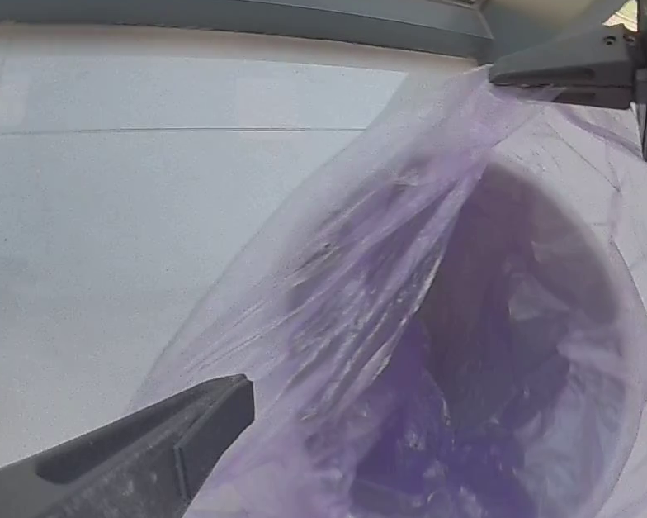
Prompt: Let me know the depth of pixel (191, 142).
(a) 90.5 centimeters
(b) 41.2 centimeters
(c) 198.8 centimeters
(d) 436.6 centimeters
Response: (b)

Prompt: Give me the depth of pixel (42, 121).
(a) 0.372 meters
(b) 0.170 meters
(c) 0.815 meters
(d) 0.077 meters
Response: (a)

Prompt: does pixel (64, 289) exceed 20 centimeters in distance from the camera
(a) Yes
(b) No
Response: (a)

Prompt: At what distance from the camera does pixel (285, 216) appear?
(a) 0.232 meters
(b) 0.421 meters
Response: (b)

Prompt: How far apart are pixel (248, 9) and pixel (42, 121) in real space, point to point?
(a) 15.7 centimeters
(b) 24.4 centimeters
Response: (b)

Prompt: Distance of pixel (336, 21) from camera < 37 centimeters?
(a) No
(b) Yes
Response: (a)

